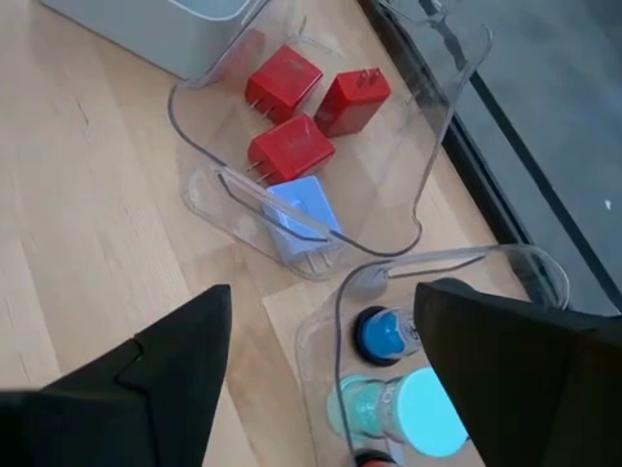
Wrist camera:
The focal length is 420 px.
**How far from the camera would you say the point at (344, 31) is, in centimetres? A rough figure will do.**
about 45 centimetres

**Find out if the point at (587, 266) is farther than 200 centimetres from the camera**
no

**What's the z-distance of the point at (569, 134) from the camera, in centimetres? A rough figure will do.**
about 191 centimetres

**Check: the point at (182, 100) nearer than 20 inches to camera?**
yes

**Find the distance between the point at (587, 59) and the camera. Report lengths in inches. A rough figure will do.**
about 86 inches

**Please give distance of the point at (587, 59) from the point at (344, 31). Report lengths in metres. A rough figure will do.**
about 2.30 metres

